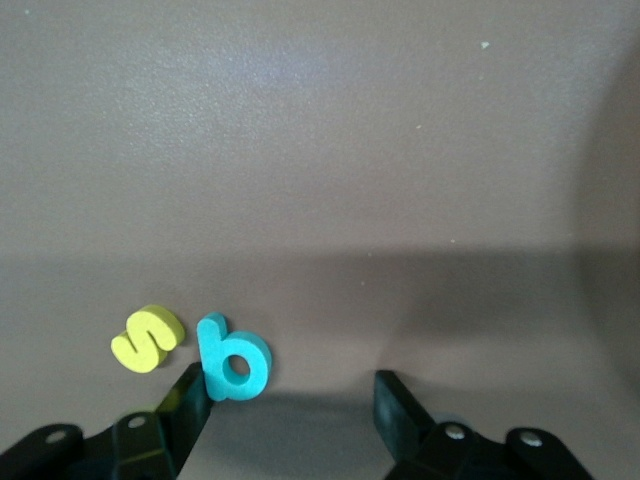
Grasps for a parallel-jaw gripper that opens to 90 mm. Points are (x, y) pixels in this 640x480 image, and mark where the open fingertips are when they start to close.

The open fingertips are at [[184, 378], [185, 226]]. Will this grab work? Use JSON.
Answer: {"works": false, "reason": "slips"}

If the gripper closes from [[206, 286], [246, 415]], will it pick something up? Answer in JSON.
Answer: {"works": true}

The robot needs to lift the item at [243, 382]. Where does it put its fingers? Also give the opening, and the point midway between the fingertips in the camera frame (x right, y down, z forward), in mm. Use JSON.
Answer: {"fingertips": [[189, 369], [292, 337]], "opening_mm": 43, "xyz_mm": [-31, 42, 145]}

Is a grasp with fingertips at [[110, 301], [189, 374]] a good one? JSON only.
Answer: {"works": true}

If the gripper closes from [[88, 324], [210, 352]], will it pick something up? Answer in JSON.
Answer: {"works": false, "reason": "blocked"}

